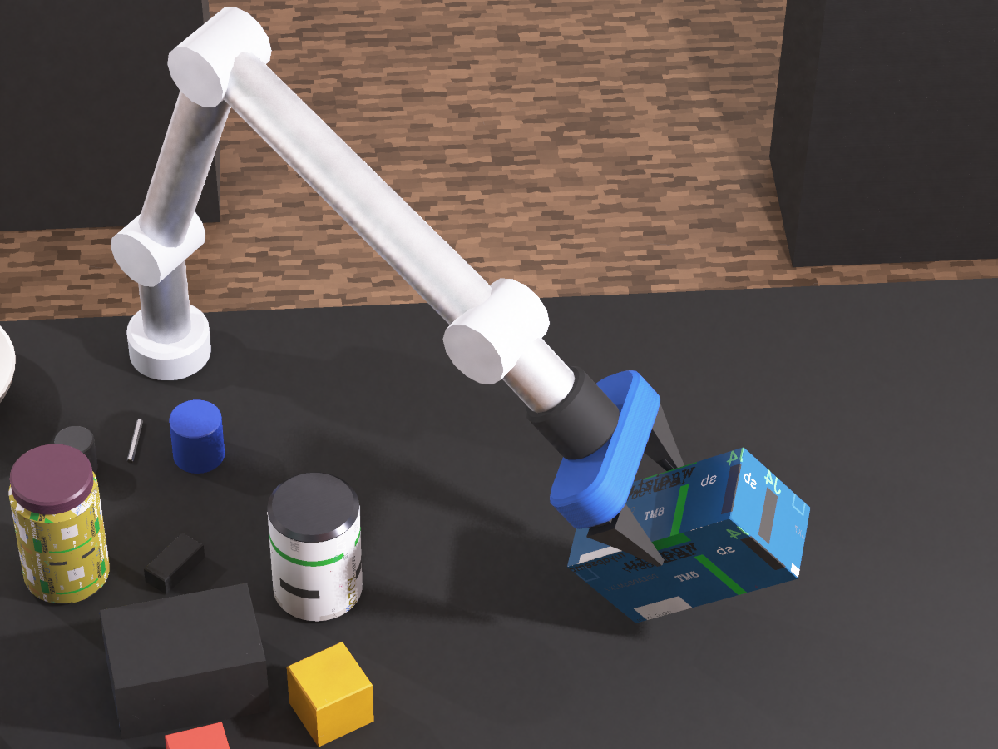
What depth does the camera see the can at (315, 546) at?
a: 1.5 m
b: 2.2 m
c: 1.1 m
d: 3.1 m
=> b
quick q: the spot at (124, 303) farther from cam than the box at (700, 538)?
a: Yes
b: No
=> a
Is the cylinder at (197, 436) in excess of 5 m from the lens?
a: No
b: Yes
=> a
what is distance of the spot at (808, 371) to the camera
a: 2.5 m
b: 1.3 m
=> a
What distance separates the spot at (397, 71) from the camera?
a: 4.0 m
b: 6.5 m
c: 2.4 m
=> a
